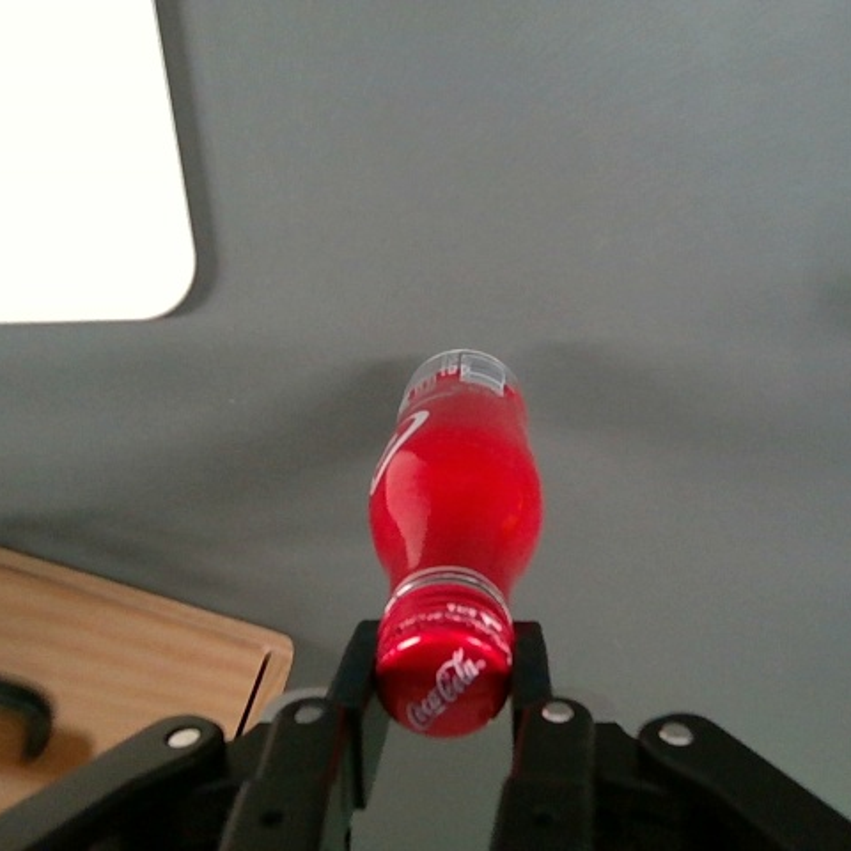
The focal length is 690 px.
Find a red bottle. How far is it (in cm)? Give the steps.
Location: (454, 484)
Endpoints: (374, 543), (536, 543)
Span in pixels = 536 - 374 = 162 px
Actual span: about 4.3 cm
Depth = focal length * actual span / span in pixels = 690 * 4.3 / 162 = 18.3 cm
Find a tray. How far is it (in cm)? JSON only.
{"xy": [41, 160], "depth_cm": 33.1}
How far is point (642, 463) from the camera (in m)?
0.420
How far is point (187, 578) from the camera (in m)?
0.429
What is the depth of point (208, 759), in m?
0.103
